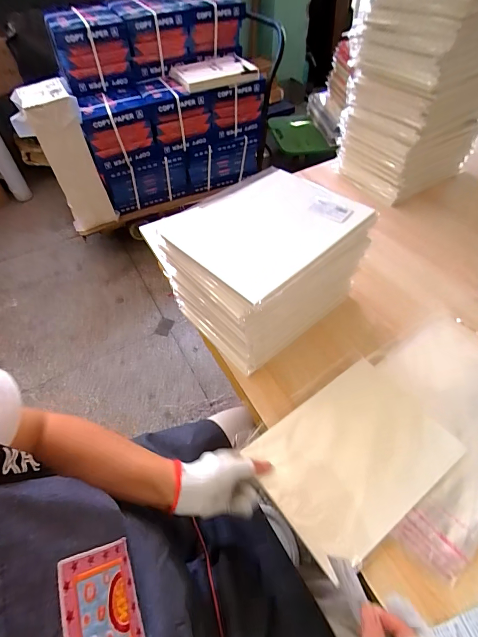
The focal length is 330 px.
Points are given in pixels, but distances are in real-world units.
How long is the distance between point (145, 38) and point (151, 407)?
170.0cm

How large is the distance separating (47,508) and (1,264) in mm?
2163

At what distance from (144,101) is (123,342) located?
112.0 cm

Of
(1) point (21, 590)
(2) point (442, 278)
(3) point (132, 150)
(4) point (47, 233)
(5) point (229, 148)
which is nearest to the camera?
(1) point (21, 590)

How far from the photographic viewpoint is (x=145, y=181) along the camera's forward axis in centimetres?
173.4

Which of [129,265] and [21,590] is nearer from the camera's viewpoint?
[21,590]

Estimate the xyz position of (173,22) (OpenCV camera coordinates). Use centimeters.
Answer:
(-30.5, -136.6, 156.6)

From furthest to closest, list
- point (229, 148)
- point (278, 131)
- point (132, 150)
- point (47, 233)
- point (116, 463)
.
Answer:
point (278, 131), point (47, 233), point (229, 148), point (132, 150), point (116, 463)

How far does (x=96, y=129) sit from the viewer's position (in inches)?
58.50

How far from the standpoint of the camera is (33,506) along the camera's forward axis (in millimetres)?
219

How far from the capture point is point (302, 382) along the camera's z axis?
0.539 metres

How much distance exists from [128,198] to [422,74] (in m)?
1.464

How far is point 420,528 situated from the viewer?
0.418 metres

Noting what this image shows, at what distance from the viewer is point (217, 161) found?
181.4 cm

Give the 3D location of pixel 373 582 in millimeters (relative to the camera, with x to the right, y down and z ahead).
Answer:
(157, 309, 385)

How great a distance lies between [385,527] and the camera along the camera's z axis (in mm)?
417

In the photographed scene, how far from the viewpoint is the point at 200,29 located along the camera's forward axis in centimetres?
161.7

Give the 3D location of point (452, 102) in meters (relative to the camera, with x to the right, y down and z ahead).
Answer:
(0.405, -0.411, 0.657)

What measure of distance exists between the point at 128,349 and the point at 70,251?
87.4 cm

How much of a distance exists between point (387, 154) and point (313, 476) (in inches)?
27.76

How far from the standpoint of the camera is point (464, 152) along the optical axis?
848mm

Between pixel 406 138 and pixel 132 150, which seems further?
pixel 132 150

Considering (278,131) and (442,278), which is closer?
(442,278)
